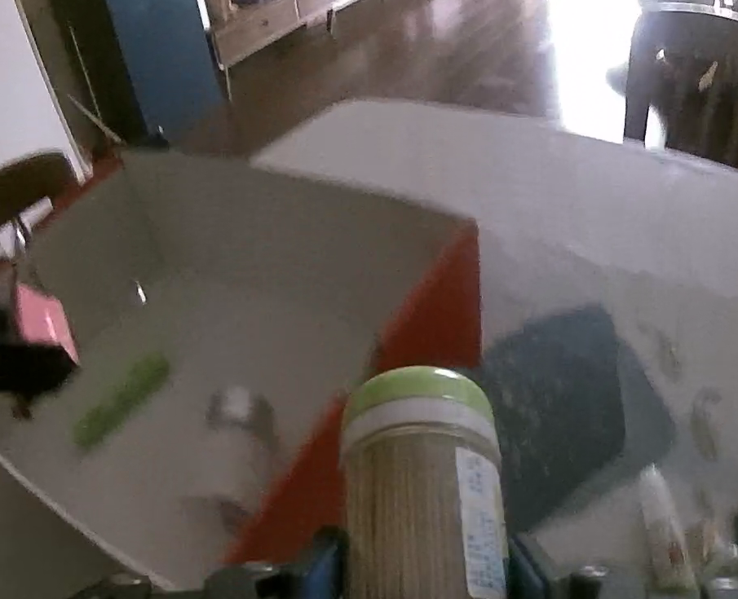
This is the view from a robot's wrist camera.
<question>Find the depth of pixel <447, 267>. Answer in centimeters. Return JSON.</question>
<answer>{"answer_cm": 26.8}</answer>
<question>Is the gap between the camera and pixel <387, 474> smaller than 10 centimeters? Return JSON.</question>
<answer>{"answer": false}</answer>
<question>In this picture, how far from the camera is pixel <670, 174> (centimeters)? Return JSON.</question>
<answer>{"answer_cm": 48.3}</answer>
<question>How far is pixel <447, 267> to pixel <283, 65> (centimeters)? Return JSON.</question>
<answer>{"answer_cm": 281.3}</answer>
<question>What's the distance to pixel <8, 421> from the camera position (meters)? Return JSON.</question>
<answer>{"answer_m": 0.376}</answer>
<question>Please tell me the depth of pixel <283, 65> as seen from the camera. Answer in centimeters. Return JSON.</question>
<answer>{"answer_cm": 280.0}</answer>
